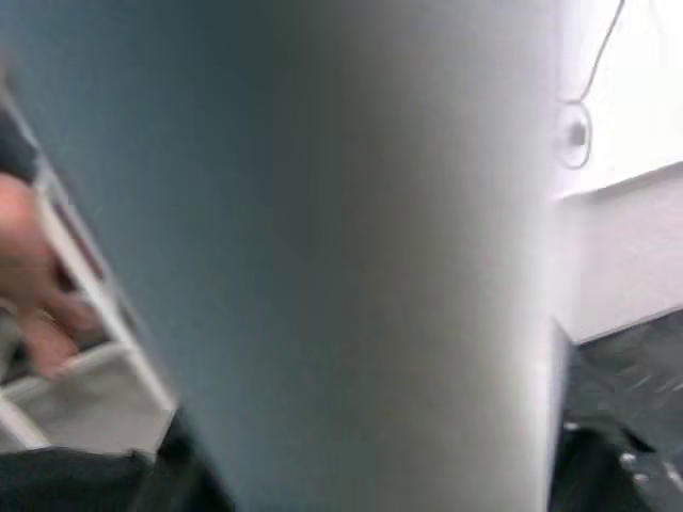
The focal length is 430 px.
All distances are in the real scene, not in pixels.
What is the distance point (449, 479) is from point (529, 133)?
0.173 feet

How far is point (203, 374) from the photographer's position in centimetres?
6.0

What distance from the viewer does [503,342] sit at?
7.1 centimetres

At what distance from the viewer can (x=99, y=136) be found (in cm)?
6.1

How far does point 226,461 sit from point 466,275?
2.35 inches

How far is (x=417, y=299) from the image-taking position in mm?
66

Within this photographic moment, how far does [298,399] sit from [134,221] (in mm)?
38

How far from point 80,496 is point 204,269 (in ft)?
0.396

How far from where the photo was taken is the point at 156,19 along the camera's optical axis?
0.059m

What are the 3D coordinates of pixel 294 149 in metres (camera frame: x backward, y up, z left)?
(-0.058, 0.014, 0.007)

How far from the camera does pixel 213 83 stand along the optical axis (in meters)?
0.058

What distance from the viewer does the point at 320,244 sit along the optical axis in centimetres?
6.1

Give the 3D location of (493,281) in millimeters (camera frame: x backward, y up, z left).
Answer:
(-78, -5, -27)

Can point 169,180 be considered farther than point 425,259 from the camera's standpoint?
No

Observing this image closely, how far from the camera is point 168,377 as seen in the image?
0.210 feet

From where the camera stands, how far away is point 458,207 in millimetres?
99

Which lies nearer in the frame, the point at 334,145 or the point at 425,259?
the point at 334,145

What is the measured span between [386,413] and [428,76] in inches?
2.08

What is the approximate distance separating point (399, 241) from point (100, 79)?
0.186ft

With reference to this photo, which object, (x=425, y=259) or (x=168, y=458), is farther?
(x=425, y=259)

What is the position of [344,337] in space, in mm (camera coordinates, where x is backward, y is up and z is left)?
(-65, -13, 0)
